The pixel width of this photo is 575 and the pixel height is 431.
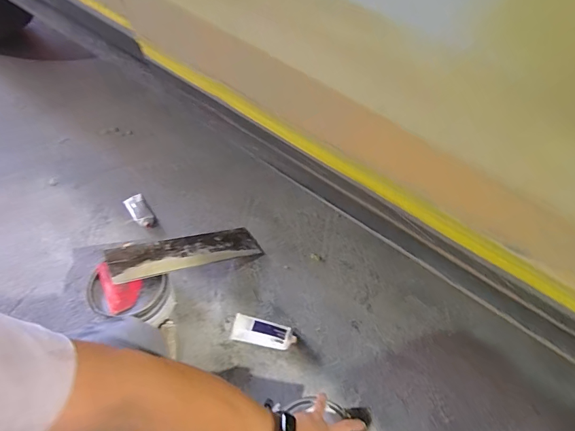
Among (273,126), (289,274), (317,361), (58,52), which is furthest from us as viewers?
(58,52)

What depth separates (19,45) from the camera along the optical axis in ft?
3.420

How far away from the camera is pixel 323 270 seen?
891 mm

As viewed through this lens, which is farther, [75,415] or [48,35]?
[48,35]

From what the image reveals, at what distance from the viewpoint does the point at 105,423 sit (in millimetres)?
328

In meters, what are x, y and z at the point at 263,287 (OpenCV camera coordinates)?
(-0.055, 0.164, 0.855)

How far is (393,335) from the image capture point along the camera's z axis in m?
0.831

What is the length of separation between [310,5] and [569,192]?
0.270 meters

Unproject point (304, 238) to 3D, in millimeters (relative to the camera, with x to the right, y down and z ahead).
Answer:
(43, 58, 930)

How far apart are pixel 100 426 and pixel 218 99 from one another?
1.245ft

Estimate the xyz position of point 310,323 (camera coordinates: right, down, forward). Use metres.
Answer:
(0.051, 0.235, 0.826)

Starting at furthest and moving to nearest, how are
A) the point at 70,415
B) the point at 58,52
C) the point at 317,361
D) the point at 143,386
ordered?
the point at 58,52, the point at 317,361, the point at 143,386, the point at 70,415

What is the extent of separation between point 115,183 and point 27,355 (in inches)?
28.76

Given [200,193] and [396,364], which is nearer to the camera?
[396,364]

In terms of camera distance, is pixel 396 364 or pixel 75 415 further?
pixel 396 364

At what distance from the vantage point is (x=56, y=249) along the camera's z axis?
0.854 m

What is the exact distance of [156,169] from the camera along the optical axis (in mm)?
999

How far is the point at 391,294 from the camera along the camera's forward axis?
0.871 meters

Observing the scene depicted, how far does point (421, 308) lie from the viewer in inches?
33.76

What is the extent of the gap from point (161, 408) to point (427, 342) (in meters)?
0.640

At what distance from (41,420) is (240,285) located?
0.590 m

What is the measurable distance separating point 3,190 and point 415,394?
3.396 ft

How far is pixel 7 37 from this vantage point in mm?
1003
